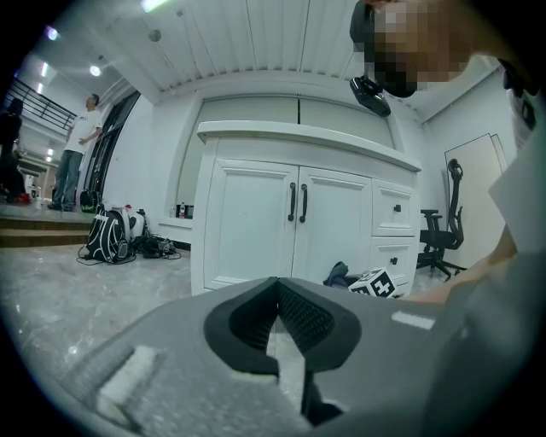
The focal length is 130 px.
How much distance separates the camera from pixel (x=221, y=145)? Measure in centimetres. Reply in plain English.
The range from the camera to pixel (x=221, y=145) is 39.3 cm.
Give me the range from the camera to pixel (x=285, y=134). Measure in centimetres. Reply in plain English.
From the lens, pixel (x=285, y=134) is about 37.7 cm away.
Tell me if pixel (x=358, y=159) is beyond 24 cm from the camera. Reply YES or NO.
YES
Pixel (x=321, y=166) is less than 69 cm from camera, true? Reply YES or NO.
YES
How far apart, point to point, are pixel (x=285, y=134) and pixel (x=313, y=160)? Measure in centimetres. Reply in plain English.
The actual distance between pixel (x=285, y=134) and pixel (x=313, y=160) is close to 12.6 cm.
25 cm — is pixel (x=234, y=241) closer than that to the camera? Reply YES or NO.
NO
